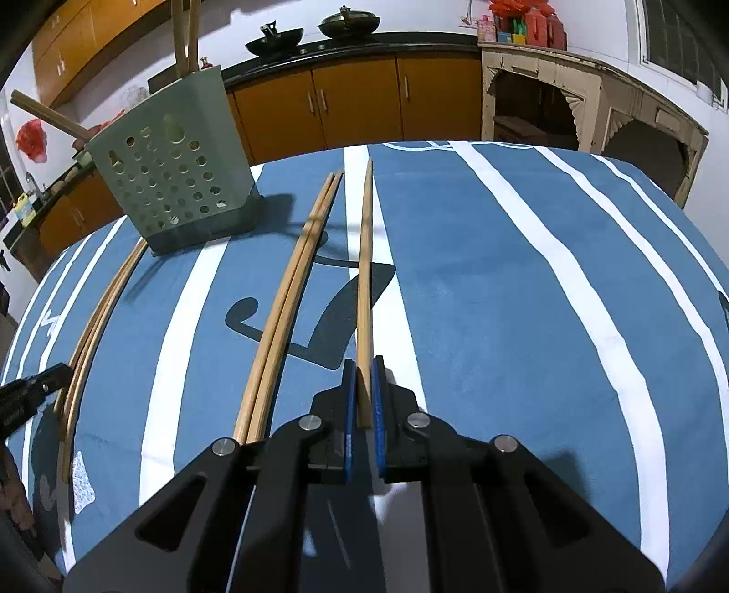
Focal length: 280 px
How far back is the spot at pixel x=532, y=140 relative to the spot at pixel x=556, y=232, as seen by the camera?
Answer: 60.8 centimeters.
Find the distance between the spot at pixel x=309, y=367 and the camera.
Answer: 13.5 centimeters.
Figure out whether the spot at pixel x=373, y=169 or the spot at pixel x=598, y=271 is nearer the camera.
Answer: The spot at pixel x=598, y=271.
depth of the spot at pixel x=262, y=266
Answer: 18.9 centimeters.
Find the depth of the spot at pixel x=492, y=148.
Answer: 28.9 centimeters.
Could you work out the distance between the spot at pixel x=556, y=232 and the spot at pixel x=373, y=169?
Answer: 18.4 centimeters.
